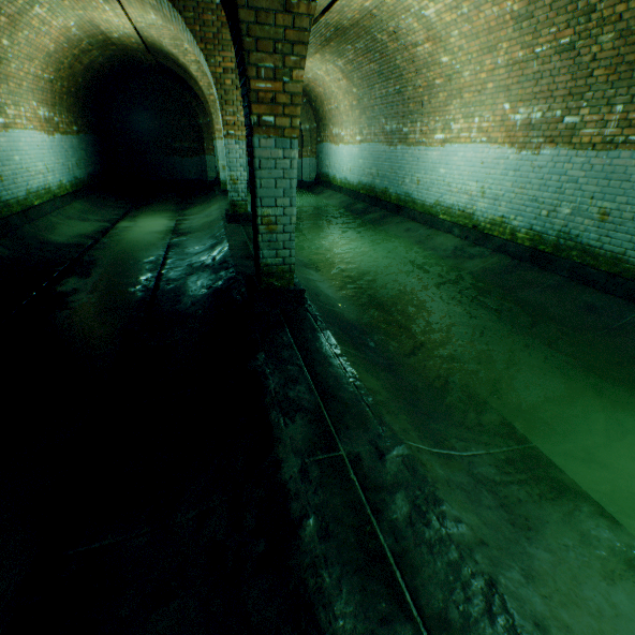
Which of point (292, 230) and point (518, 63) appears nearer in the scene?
point (292, 230)

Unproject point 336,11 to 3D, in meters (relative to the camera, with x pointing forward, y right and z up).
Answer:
(7.17, 0.38, 6.38)

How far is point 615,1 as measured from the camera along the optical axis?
4.30 metres

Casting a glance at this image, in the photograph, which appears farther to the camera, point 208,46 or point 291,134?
point 208,46

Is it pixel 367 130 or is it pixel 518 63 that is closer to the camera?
pixel 518 63

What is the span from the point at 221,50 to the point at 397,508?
8.08 m

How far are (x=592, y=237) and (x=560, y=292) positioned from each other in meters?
0.91

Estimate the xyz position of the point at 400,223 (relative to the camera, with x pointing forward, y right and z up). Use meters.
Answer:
(9.61, 2.30, 2.62)

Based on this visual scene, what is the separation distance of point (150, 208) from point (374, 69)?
343 inches

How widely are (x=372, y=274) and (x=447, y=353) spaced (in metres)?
2.91

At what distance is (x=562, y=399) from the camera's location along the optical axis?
3.53 m

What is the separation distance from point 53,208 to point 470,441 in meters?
11.1

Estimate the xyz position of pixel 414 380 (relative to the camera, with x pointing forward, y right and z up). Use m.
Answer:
(3.42, 0.96, -0.62)

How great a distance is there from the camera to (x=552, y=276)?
5626mm

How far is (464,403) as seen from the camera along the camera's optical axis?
3.19 metres

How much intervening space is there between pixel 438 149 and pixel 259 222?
664 centimetres

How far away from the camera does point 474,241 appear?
7.40 m

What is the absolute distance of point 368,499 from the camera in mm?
1911

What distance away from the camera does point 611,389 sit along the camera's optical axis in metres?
3.71

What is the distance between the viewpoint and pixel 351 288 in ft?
18.7

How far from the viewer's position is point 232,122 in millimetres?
7413

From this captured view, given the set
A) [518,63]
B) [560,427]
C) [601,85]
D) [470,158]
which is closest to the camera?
[560,427]

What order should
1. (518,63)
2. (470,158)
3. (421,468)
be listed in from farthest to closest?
(470,158)
(518,63)
(421,468)
